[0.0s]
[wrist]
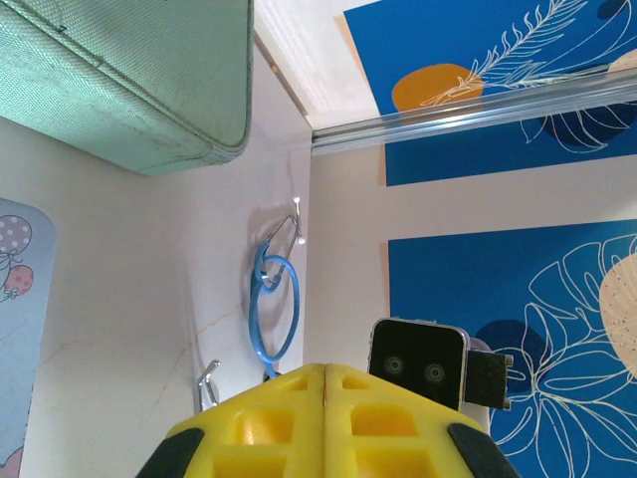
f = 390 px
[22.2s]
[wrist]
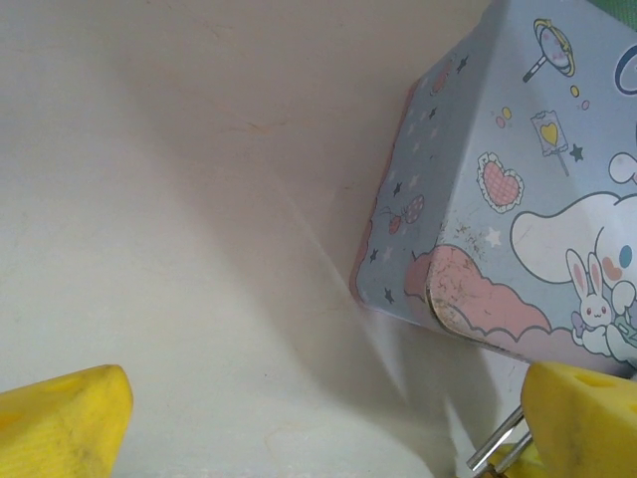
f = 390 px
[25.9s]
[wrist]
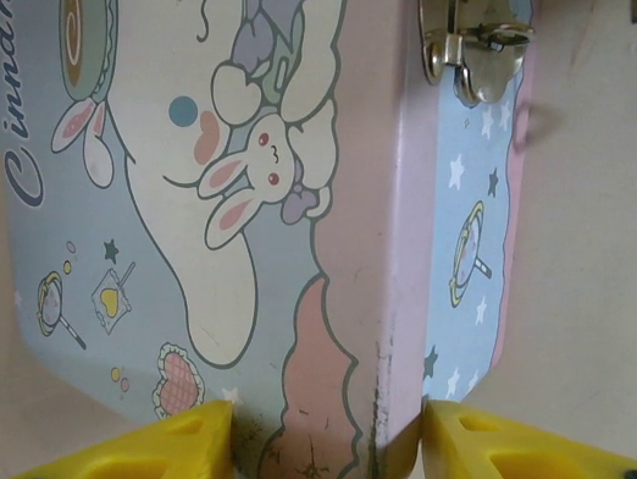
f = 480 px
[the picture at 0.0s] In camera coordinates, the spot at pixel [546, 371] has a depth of 58.3 cm.
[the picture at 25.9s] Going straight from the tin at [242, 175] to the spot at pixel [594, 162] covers 8.4 cm.
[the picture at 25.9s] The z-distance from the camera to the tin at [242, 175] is 7.7 cm.
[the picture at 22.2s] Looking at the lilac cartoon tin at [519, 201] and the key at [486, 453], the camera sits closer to the lilac cartoon tin.
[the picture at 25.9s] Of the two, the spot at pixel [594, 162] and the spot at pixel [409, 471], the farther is the spot at pixel [594, 162].
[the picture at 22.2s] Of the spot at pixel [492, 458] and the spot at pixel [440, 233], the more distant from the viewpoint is the spot at pixel [492, 458].
